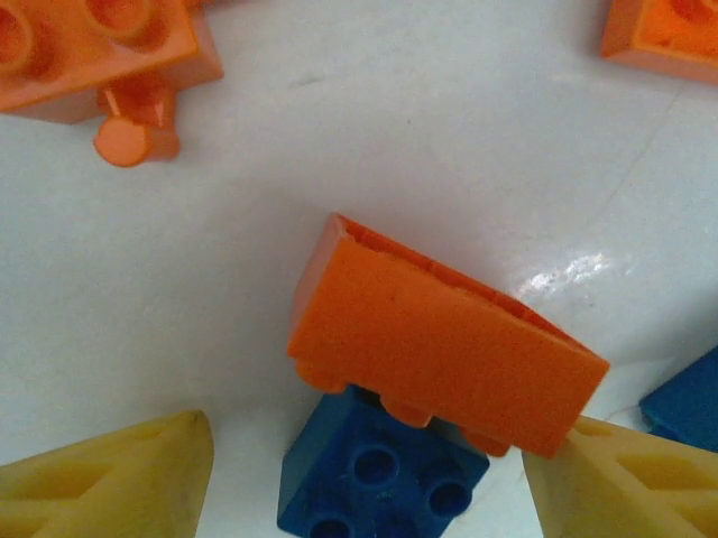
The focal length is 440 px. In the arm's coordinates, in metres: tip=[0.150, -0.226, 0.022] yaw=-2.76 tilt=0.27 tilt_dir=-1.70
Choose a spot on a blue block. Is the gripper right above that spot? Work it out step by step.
Blue block: pixel (365, 475)
Where the gripper would land: (366, 432)
Error right in the picture ≈ -0.002 m
Error up in the picture ≈ -0.001 m
Picture right, in the arm's axes = (cos(yaw), sin(yaw)) = (cos(-2.76), sin(-2.76)) = (-0.928, -0.372)
Picture up, in the arm's axes = (-sin(yaw), cos(yaw)) = (0.372, -0.928)
Move = error right × picture right + error up × picture up = -0.002 × (-0.928, -0.372) + (-0.001) × (0.372, -0.928) = (0.001, 0.002) m
Goal = tip + move = (0.150, -0.226) + (0.001, 0.002) = (0.151, -0.224) m
Length of the move = √(0.001² + 0.002²) = 0.002 m
Lined up (within 0.02 m)? 0.002 < 0.02, so yes
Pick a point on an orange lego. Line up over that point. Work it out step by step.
Orange lego: pixel (393, 324)
Where the gripper would land: (366, 432)
Error right in the picture ≈ 0.001 m
Error up in the picture ≈ 0.032 m
Picture right, in the arm's axes = (cos(yaw), sin(yaw)) = (cos(-2.76), sin(-2.76)) = (-0.928, -0.372)
Picture up, in the arm's axes = (-sin(yaw), cos(yaw)) = (0.372, -0.928)
Move = error right × picture right + error up × picture up = 0.001 × (-0.928, -0.372) + 0.032 × (0.372, -0.928) = (0.011, -0.030) m
Goal = tip + move = (0.150, -0.226) + (0.011, -0.030) = (0.161, -0.256) m
Length of the move = √(0.011² + (-0.030)²) = 0.032 m
Already lined up (within 0.02 m)? 0.032 ≥ 0.02, so no
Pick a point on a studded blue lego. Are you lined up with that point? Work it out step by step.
Studded blue lego: pixel (681, 408)
Where the gripper would land: (366, 432)
Error right in the picture ≈ 0.074 m
Error up in the picture ≈ -0.002 m
Picture right, in the arm's axes = (cos(yaw), sin(yaw)) = (cos(-2.76), sin(-2.76)) = (-0.928, -0.372)
Picture up, in the arm's axes = (-sin(yaw), cos(yaw)) = (0.372, -0.928)
Move = error right × picture right + error up × picture up = 0.074 × (-0.928, -0.372) + (-0.002) × (0.372, -0.928) = (-0.069, -0.026) m
Goal = tip + move = (0.150, -0.226) + (-0.069, -0.026) = (0.081, -0.252) m
Length of the move = √((-0.069)² + (-0.026)²) = 0.074 m
Lined up (within 0.02 m)? 0.074 ≥ 0.02, so no
